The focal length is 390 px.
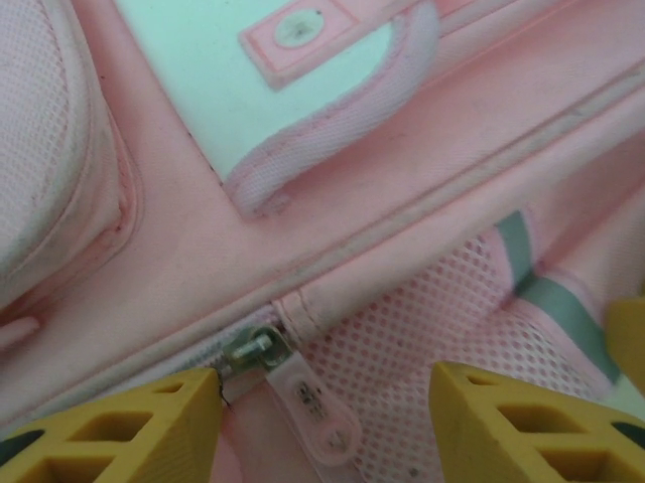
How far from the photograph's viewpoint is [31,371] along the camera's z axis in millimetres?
109

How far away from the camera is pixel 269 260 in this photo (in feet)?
0.354

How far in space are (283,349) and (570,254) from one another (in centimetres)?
8.7

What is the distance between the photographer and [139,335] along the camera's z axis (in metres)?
0.107

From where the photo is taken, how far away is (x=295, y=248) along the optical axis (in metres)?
0.108

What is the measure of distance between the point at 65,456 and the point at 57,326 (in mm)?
64

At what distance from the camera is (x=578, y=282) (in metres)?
0.109

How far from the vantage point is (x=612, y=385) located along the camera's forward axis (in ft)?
0.348

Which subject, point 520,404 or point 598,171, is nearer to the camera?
point 520,404

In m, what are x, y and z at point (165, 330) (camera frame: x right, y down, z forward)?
(-0.042, 0.025, 0.107)

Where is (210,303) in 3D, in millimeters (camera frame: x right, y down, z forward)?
(-29, 18, 107)

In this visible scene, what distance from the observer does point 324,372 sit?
10.4cm

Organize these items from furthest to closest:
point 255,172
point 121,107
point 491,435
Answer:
point 121,107
point 255,172
point 491,435

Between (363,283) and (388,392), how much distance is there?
0.032 metres

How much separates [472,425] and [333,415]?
4.0cm

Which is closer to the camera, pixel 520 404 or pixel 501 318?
pixel 520 404

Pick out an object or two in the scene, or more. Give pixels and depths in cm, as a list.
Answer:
- metal slider [252, 350]: 9.4 cm

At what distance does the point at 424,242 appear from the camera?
10.2 cm
